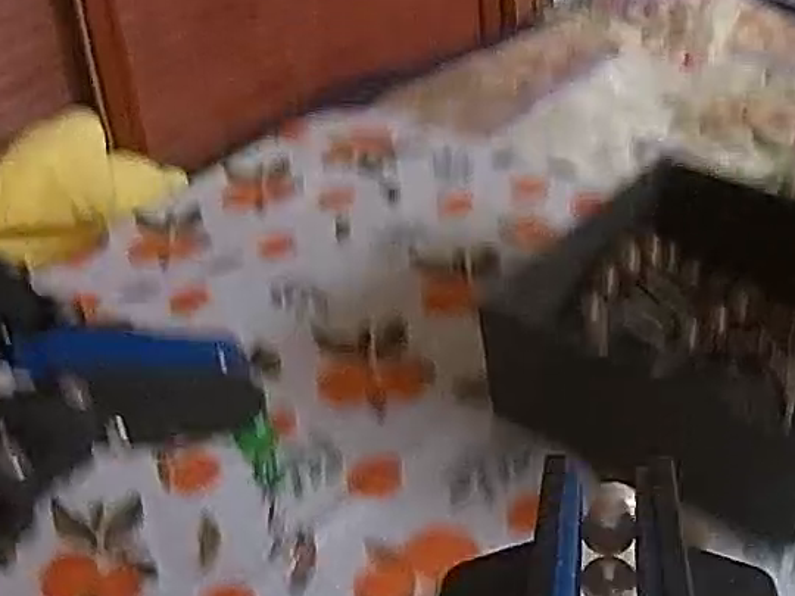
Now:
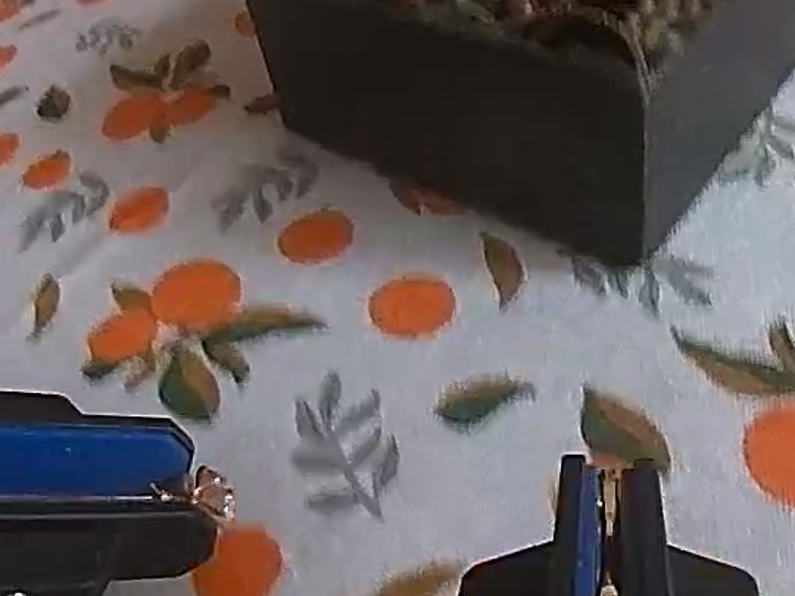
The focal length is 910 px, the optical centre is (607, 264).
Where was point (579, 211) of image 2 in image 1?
[747, 503]
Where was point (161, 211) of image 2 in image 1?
[395, 479]
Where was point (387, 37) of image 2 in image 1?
[615, 377]
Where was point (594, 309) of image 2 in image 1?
hidden
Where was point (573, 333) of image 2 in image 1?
out of view
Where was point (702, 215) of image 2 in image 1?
out of view
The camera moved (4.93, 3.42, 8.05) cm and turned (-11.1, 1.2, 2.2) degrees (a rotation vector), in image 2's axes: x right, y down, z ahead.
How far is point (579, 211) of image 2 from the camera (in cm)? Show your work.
Match in image 1: (747, 503)
Lens distortion: too large to triangulate
Depth by eye ≈ 21.6 cm
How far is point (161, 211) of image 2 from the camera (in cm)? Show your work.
Match in image 1: (395, 479)
Lens distortion: too large to triangulate
Depth by eye ≈ 24.4 cm
